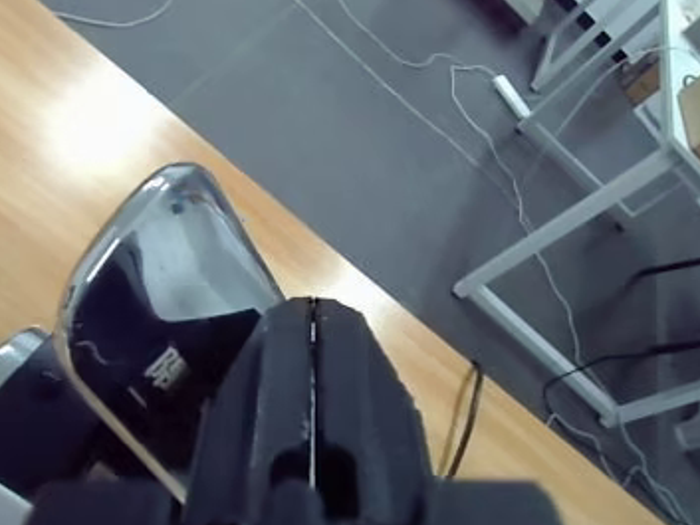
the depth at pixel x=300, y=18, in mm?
2275 mm
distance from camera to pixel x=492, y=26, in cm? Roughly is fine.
336 cm
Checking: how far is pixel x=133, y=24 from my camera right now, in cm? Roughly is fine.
174 cm
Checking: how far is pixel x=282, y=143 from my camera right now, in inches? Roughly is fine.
73 in
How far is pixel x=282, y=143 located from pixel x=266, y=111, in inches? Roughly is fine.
5 in
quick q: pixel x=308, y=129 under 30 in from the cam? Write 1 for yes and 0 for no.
0
